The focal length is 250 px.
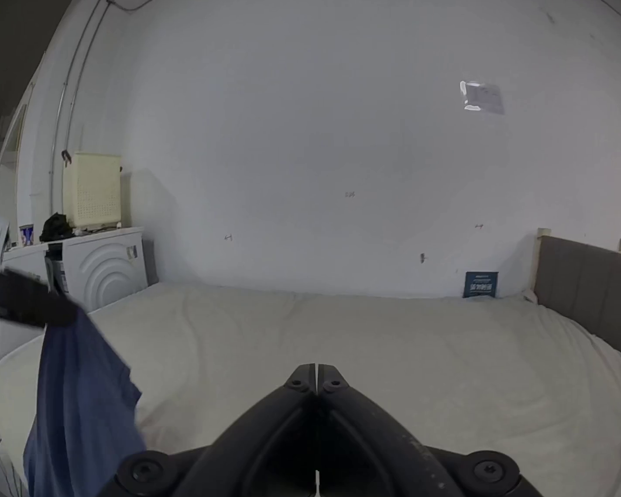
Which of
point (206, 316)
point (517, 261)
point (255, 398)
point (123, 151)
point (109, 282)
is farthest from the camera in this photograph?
point (123, 151)

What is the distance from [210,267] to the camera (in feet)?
4.39

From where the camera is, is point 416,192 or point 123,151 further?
point 123,151

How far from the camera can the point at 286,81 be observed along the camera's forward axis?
3.553 feet

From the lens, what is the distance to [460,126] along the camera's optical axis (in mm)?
916

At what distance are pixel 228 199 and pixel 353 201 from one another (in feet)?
2.13

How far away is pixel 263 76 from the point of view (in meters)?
1.11

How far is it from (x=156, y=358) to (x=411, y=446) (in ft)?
2.39

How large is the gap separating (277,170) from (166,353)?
91.9cm

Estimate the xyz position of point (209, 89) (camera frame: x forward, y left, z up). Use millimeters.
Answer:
(1195, 602, 935)

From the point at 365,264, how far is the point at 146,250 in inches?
56.35

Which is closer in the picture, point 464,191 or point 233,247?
point 464,191

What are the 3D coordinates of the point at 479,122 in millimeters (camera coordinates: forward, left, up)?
(885, -782, 603)

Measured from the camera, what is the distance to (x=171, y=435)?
32.1 cm

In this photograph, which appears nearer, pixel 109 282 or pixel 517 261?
pixel 517 261

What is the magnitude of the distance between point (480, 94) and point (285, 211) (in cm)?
113.7

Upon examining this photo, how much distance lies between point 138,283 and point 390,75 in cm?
178.3

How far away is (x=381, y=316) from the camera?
84.3cm

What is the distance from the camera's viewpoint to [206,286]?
122.8 centimetres

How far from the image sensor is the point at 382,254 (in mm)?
1092

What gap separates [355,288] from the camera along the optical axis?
1.15 m

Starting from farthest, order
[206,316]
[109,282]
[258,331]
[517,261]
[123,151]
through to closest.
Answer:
[123,151], [109,282], [517,261], [206,316], [258,331]

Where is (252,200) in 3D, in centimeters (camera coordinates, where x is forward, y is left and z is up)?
(121.9, 29.2, 24.2)
